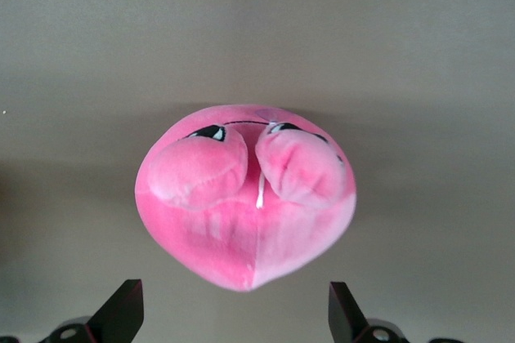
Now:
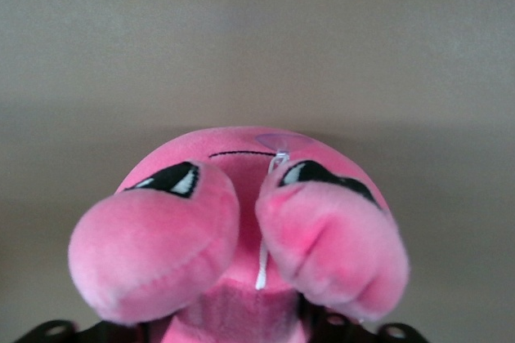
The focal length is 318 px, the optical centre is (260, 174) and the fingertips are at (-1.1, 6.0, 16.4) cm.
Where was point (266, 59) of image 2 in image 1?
[260, 51]
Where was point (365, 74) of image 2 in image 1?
[338, 63]
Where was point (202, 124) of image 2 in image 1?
[209, 102]
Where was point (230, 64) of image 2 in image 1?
[232, 54]
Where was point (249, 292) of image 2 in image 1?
[252, 210]
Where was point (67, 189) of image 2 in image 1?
[101, 152]
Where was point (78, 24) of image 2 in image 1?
[111, 20]
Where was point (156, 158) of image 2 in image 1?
[184, 125]
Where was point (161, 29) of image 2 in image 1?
[178, 26]
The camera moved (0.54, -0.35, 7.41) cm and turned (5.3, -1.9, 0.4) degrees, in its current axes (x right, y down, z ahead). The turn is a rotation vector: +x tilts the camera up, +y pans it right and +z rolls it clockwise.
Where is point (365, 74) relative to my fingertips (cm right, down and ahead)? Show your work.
Same point in image 1: (338, 63)
Lens distortion: small
With the camera's turn undone = (338, 63) rotated by (-5.3, 1.9, -0.4) degrees = (346, 94)
Shift in y = 94 − 74 = 20 px
Pixels from centre = 94 − 174 = -80 px
Depth = (focal length × move down − pixels from centre × move ahead) / shift = (318 × (-0.35) − (-80) × 7.41) / 20 = (-111.3 − (-592.8)) / 20 = 481.5 / 20 = 24.1 cm
Right of the camera = (x − centre x) × depth / focal length = (365 − 260) × 24.1 / 318 = 8.0 cm
Down from the camera = (y − centre y) × depth / focal length = (74 − 174) × 24.1 / 318 = -7.6 cm
Offset = (right, down, depth) − fingertips = (8.0, -7.6, 24.1) − (-1.1, 6.0, 16.4) = (9.1, -13.6, 7.7) cm
If I closed now, would that point be between the fingertips? no
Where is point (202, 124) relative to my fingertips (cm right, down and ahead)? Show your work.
Same point in image 1: (209, 102)
Lens distortion: small
With the camera's turn undone = (209, 102) rotated by (-5.3, 1.9, -0.4) degrees = (220, 133)
Shift in x = 220 − 202 = 18 px
Pixels from centre = 220 − 260 = -40 px
Depth = (focal length × move right − pixels from centre × move ahead) / shift = (318 × 0.54 − (-40) × 7.41) / 18 = (171.72 − (-296.4)) / 18 = 468.12 / 18 = 26.0 cm
Right of the camera = (x − centre x) × depth / focal length = (202 − 260) × 26.0 / 318 = -4.7 cm
Down from the camera = (y − centre y) × depth / focal length = (124 − 174) × 26.0 / 318 = -4.1 cm
Offset = (right, down, depth) − fingertips = (-4.7, -4.1, 26.0) − (-1.1, 6.0, 16.4) = (-3.6, -10.1, 9.6) cm
If I closed now, would that point be between the fingertips? no
